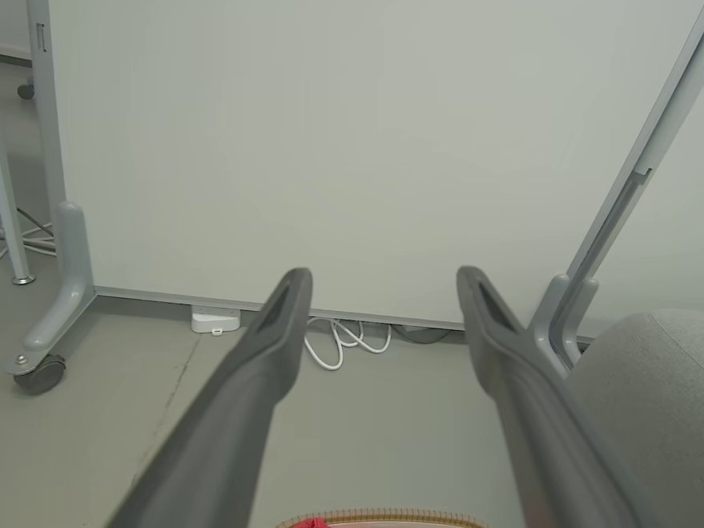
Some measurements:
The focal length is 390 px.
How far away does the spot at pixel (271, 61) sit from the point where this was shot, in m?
0.586 meters.
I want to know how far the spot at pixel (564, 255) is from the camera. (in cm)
79.2 centimeters.
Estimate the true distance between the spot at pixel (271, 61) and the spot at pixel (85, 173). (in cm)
36.0 centimeters.
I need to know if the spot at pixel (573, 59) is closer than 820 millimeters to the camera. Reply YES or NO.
YES.
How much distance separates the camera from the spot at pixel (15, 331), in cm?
76.1 centimeters.
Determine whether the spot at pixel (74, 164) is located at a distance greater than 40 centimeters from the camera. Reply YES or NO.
YES.
